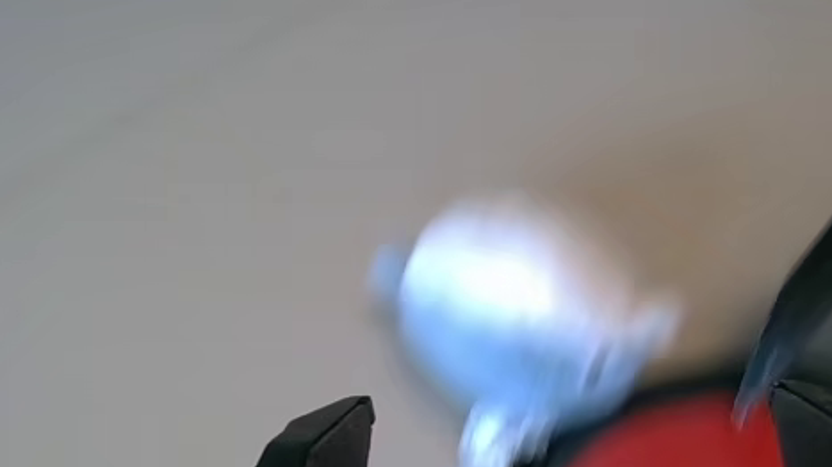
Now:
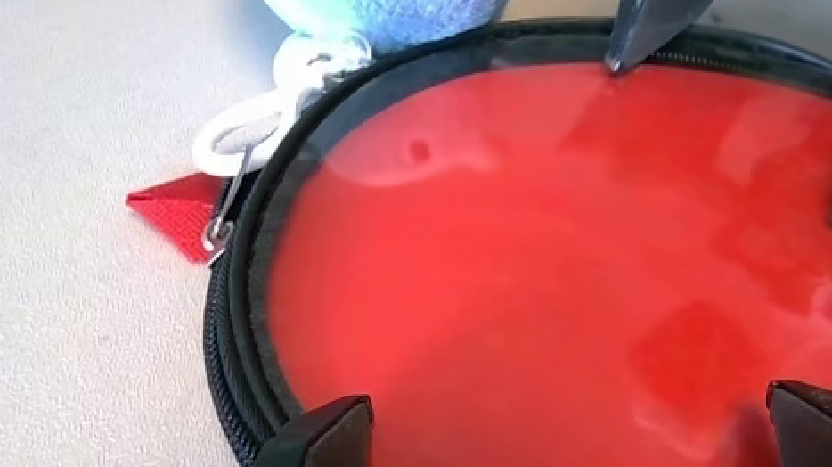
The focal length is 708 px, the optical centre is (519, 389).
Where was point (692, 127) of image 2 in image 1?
out of view
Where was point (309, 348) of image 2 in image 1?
out of view
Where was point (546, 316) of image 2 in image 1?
out of view
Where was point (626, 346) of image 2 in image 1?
out of view
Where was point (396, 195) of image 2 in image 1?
out of view
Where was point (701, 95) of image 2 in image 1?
out of view
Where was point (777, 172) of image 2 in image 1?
out of view
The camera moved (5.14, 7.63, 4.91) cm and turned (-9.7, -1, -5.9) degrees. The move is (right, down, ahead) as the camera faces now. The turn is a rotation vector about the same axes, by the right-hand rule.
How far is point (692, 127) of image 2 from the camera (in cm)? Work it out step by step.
In image 1: out of view, so can't triangulate
Depth ≈ 18.6 cm
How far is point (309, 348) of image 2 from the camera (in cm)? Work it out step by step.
In image 1: out of view, so can't triangulate
Depth ≈ 14.3 cm
